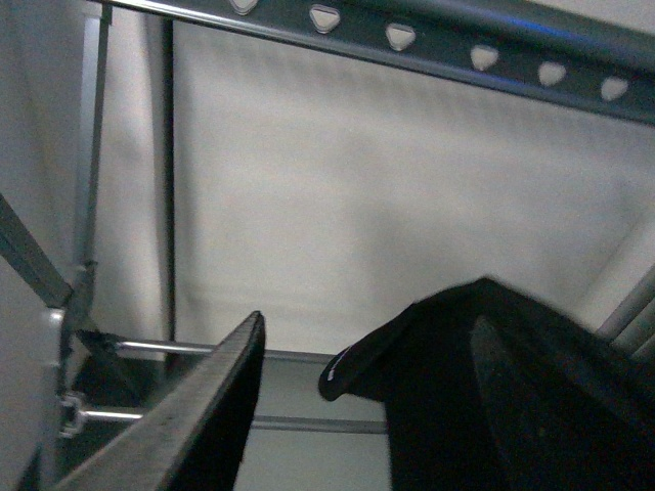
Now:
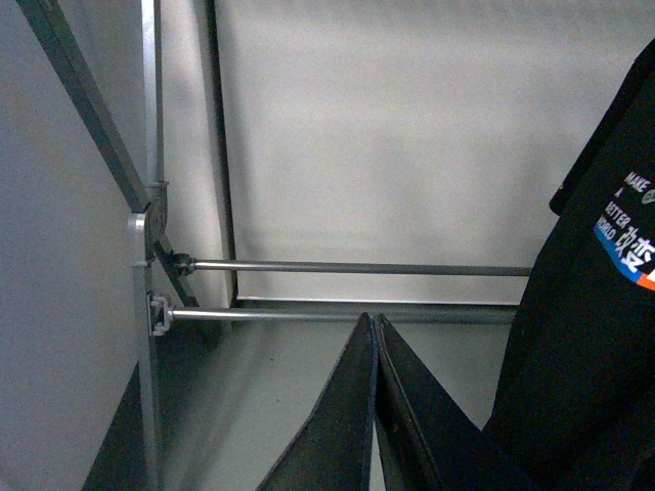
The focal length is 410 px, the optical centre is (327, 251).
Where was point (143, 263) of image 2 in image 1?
[56, 363]
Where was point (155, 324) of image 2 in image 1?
[64, 424]
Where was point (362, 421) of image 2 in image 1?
on the gripper
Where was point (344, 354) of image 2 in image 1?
on the gripper
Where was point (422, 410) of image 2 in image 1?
on the gripper
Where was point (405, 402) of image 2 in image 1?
on the gripper
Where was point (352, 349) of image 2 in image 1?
on the gripper
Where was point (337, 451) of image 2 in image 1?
on the gripper
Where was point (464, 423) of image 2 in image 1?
on the gripper
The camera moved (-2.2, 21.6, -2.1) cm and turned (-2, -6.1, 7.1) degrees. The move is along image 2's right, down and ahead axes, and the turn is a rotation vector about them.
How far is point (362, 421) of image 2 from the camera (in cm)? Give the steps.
Same point in image 1: it moves with the camera, so can't triangulate
Depth by eye: about 6.6 cm
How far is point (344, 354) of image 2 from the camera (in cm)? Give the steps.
Same point in image 1: it moves with the camera, so can't triangulate
Depth by eye: about 8.2 cm
